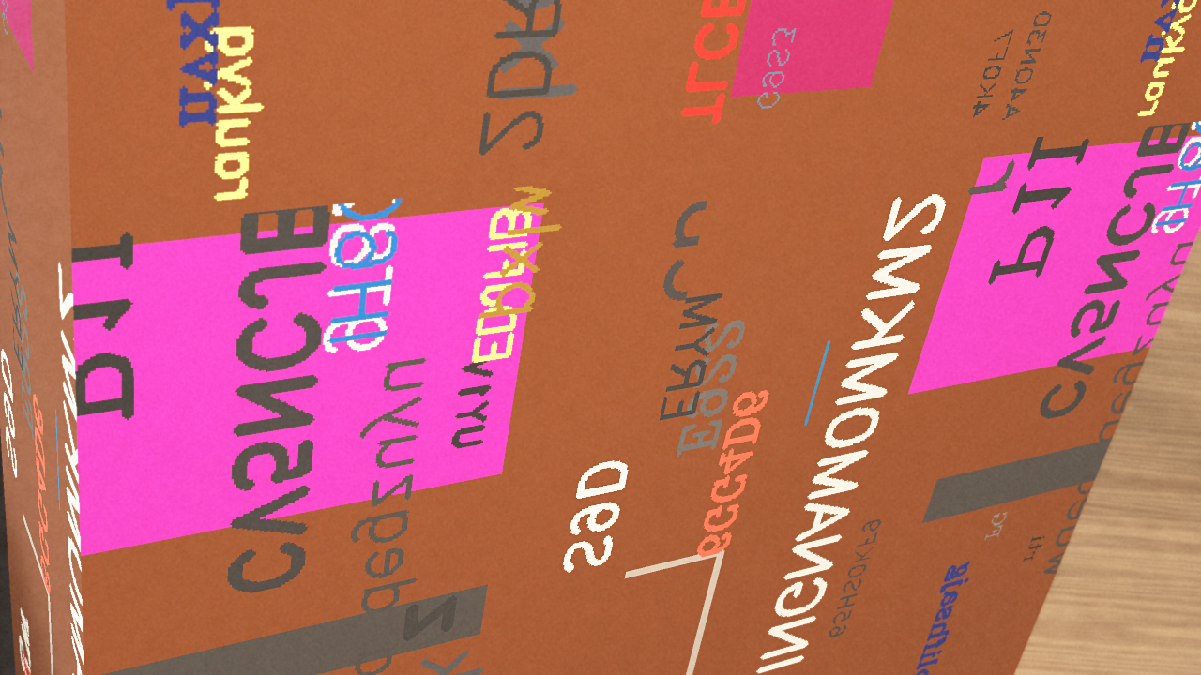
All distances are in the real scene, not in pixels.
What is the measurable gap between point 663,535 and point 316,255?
8.1 cm

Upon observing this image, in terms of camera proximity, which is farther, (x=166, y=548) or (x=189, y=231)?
(x=166, y=548)

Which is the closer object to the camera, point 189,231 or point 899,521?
point 189,231

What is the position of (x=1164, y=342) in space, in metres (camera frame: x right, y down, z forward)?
(0.710, 0.006, 1.903)

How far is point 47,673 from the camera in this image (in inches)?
8.66

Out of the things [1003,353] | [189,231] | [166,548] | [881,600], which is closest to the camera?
[189,231]

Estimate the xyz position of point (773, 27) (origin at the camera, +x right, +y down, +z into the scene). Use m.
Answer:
(0.021, -0.038, 0.186)

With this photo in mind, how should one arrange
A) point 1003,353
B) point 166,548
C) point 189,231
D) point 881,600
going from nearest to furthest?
point 189,231, point 166,548, point 1003,353, point 881,600

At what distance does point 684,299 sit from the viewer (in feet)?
0.669

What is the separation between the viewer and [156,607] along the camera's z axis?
0.619 feet

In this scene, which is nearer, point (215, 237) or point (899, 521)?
point (215, 237)

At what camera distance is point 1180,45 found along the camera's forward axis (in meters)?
0.225

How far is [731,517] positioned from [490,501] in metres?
0.045

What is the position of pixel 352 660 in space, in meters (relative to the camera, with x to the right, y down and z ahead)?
(-0.035, 0.045, 0.211)

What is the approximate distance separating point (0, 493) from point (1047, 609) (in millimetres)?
1272

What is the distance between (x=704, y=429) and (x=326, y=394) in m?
0.061

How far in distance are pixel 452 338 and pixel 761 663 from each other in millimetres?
102

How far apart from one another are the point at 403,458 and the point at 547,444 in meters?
0.021

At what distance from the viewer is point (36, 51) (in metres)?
0.160

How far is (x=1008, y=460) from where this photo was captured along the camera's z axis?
26.3 centimetres

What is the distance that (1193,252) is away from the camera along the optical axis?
2.146 metres

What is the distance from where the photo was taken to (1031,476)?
0.885 ft

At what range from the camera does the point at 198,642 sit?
19.5 centimetres
